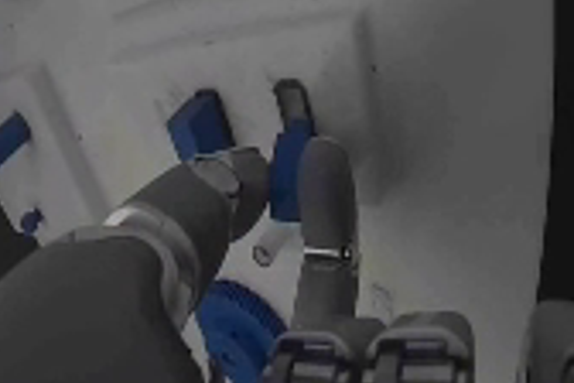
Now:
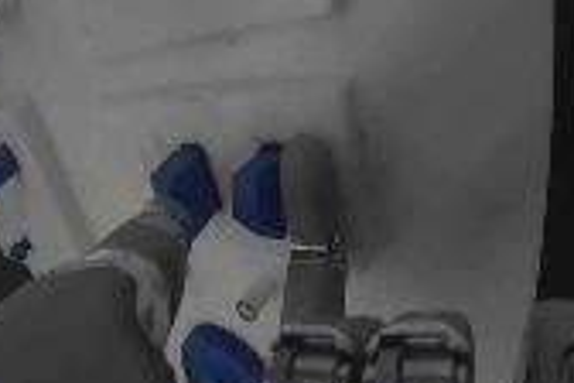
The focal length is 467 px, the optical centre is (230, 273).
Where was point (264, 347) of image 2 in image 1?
[278, 302]
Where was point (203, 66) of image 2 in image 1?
[217, 13]
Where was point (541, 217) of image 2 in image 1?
[548, 141]
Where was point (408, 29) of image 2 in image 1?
out of view
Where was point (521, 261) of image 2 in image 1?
[530, 188]
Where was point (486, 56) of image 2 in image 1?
out of view
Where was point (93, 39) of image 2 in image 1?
out of view
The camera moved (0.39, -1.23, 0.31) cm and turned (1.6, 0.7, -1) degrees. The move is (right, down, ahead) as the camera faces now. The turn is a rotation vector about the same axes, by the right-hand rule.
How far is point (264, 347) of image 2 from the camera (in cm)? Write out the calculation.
Same point in image 1: (278, 302)
Lens distortion: too large to triangulate
Estimated depth ≈ 22.3 cm
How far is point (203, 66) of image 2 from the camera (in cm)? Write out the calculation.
Same point in image 1: (217, 13)
Lens distortion: too large to triangulate
Estimated depth ≈ 15.0 cm
